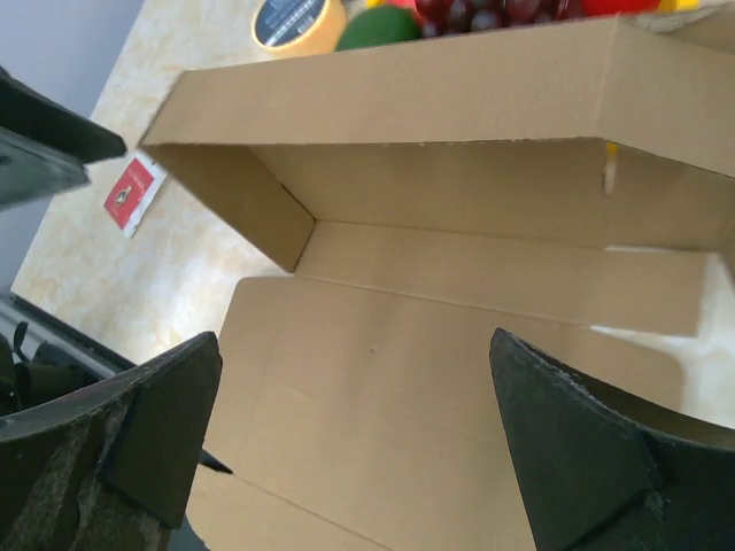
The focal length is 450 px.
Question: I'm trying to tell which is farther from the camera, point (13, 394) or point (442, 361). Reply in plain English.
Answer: Point (13, 394) is the farther one.

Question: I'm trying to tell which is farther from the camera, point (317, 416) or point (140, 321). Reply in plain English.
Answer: Point (140, 321) is the farther one.

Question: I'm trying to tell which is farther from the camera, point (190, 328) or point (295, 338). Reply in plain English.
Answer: Point (190, 328) is the farther one.

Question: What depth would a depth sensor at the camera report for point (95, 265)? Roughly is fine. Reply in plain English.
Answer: I'd say 58cm.

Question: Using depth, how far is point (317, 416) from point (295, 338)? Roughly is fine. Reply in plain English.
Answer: My estimate is 7cm.

